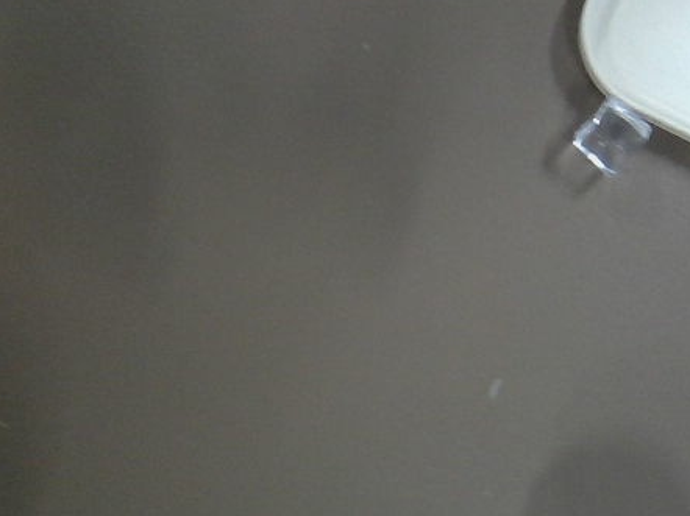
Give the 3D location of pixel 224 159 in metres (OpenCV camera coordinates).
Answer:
(-0.050, -0.041, 0.309)

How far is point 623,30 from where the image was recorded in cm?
31.8

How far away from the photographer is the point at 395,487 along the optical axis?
0.298 metres

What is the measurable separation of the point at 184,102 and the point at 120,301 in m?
0.086

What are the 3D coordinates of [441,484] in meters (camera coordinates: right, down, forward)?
(0.040, 0.095, 0.298)

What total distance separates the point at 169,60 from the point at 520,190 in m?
0.157

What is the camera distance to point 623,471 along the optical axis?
0.301 metres

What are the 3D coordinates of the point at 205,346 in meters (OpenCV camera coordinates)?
(-0.057, 0.037, 0.301)

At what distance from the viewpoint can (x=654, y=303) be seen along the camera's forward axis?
309 millimetres

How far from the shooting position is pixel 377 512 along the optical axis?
0.297 metres

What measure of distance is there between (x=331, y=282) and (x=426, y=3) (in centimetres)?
12.8

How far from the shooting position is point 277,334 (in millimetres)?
303

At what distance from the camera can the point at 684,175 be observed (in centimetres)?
31.5

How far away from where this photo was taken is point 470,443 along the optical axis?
0.300 meters

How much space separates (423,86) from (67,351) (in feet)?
0.602

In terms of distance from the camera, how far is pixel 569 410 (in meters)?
0.303

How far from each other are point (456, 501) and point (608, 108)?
0.594ft

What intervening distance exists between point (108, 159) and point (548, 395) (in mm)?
208

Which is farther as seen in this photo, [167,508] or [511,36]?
[511,36]
